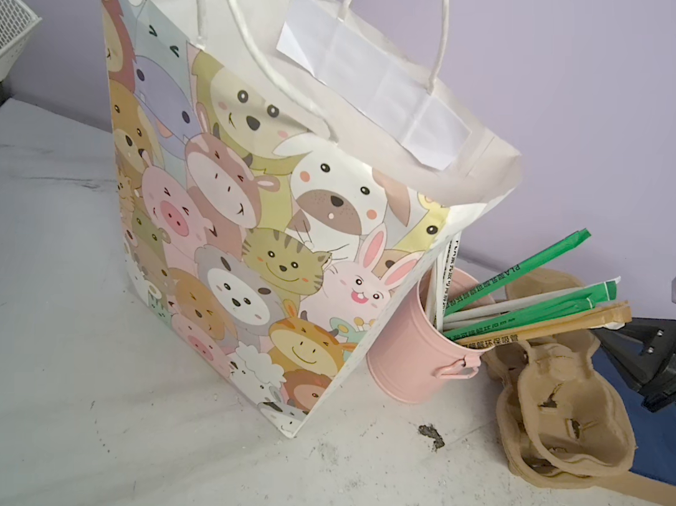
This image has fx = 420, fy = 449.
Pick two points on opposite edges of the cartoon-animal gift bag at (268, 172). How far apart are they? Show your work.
Physical size ≈ 21.1 cm
Edges: (104, 35), (407, 289)
Size in the image = √((407 − 104)² + (289 − 35)²) = 395 px
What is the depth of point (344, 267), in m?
0.23
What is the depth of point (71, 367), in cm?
35.3
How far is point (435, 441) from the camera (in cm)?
44.7
